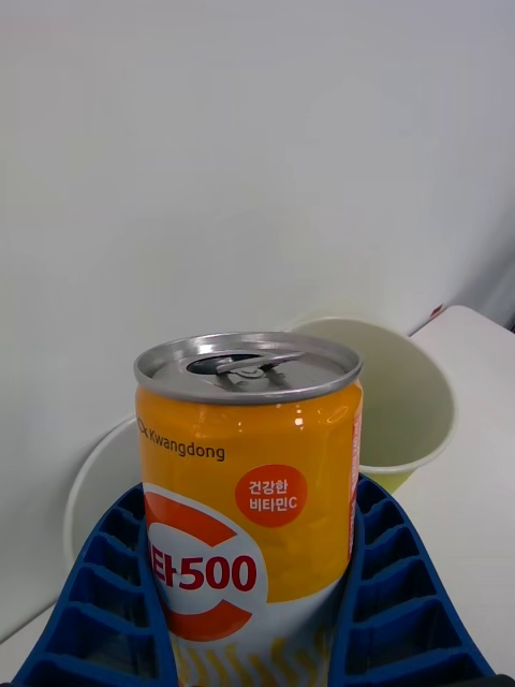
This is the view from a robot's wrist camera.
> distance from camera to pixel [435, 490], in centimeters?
The camera is 61.7 cm from pixel [435, 490].
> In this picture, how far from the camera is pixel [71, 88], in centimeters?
About 21.5 cm from the camera.
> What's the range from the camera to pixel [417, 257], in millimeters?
Pixel [417, 257] sits about 652 mm away.
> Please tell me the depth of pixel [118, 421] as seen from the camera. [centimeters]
Around 37.7 cm.
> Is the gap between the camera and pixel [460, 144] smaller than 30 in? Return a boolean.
true
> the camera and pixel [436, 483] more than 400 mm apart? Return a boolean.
true
